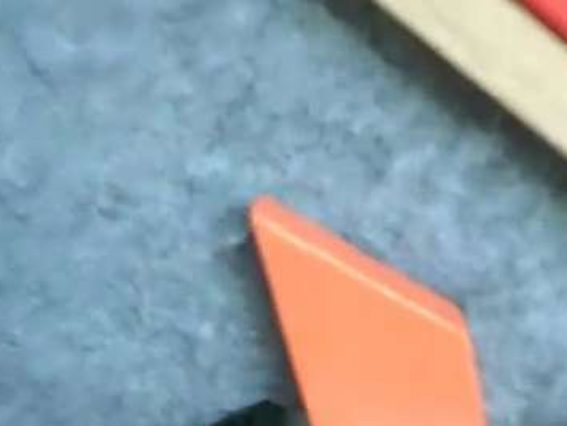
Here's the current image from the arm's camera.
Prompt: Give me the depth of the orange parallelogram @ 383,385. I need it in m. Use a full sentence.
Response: The range from the camera to the orange parallelogram @ 383,385 is 0.100 m.

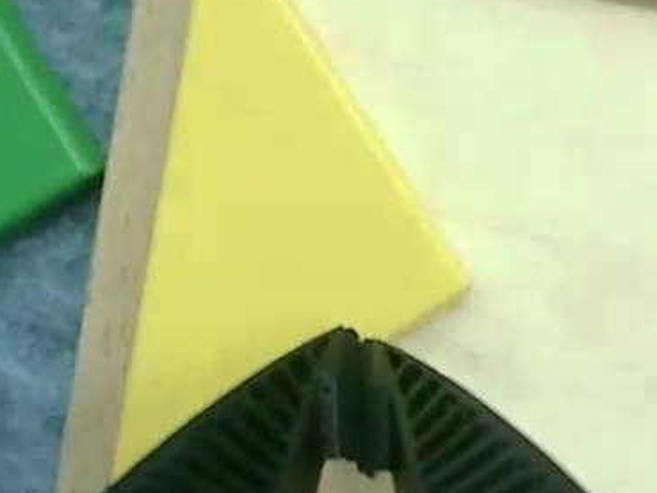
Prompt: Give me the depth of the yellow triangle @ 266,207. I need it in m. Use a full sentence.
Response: The range from the camera to the yellow triangle @ 266,207 is 0.119 m.

